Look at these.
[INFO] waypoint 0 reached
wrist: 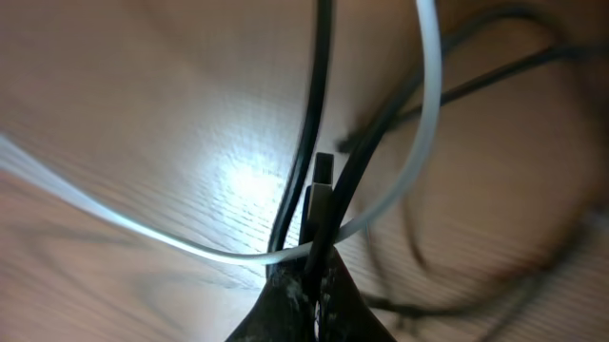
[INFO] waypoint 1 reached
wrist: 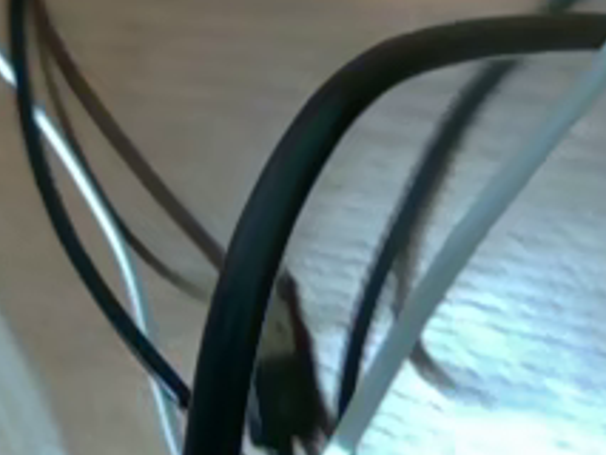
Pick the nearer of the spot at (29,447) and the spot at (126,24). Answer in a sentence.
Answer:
The spot at (126,24) is closest.
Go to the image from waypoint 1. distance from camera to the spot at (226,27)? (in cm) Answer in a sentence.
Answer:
The spot at (226,27) sits about 19.7 cm away.
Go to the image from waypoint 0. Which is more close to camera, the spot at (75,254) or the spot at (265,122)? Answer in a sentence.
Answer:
The closer one is the spot at (265,122).
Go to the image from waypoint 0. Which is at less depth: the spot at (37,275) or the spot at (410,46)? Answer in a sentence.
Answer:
The spot at (410,46) sits closer.
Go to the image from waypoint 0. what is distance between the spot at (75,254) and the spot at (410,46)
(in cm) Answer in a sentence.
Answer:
It comes to 26.8 cm.
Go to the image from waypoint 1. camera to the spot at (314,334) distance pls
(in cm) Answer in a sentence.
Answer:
The depth is 20.8 cm.
